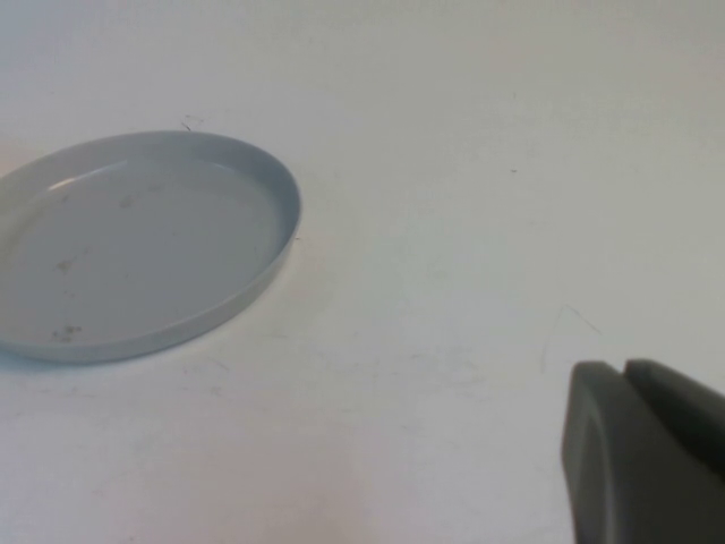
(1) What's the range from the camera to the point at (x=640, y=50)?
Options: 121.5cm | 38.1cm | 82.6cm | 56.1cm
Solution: 56.1cm
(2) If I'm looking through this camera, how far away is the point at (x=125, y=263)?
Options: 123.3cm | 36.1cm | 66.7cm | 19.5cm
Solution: 36.1cm
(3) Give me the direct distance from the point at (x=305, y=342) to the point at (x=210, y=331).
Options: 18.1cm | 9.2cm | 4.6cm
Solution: 4.6cm
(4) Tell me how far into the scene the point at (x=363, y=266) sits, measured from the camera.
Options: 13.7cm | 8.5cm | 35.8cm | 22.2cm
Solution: 35.8cm
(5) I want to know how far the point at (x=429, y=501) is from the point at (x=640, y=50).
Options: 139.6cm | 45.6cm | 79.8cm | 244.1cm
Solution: 45.6cm
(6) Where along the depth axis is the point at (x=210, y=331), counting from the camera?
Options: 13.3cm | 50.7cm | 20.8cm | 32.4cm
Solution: 32.4cm
